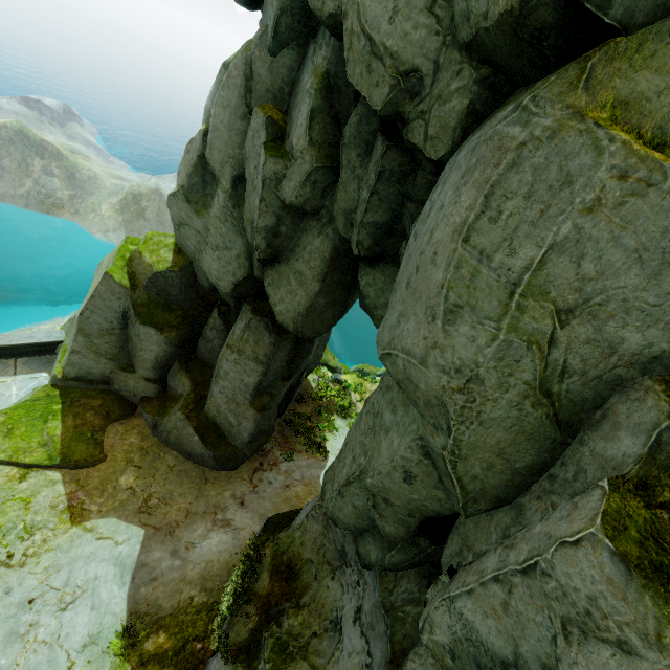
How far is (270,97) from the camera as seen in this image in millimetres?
8211

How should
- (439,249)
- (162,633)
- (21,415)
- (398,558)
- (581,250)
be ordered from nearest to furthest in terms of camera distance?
1. (581,250)
2. (439,249)
3. (398,558)
4. (162,633)
5. (21,415)

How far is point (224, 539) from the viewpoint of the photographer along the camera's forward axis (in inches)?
428

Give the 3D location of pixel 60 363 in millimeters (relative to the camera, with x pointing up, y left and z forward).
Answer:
(-1187, 11331, 13812)

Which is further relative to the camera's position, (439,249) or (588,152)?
(439,249)

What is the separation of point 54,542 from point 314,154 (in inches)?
523

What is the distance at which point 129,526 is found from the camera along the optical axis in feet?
36.5

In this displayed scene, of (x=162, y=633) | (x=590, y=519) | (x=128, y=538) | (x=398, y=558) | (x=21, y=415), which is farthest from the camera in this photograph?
(x=21, y=415)

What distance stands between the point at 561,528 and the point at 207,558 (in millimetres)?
10848

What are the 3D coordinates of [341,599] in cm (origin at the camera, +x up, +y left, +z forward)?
(-533, -14, 675)

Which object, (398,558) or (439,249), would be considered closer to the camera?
(439,249)

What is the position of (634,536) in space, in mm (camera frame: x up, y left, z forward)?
(-1256, -1869, 2088)

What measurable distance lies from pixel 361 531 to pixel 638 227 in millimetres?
6076

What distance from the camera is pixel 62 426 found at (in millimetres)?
12281

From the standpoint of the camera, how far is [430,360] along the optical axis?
3051 millimetres

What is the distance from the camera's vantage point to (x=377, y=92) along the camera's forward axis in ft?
15.7

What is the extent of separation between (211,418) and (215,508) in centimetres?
323

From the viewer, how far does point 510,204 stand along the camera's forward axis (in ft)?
8.80

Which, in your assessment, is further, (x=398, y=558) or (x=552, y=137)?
(x=398, y=558)

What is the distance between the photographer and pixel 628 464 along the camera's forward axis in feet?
8.32

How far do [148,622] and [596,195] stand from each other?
13327mm

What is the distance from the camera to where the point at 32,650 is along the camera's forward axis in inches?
338

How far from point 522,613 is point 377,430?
102 inches
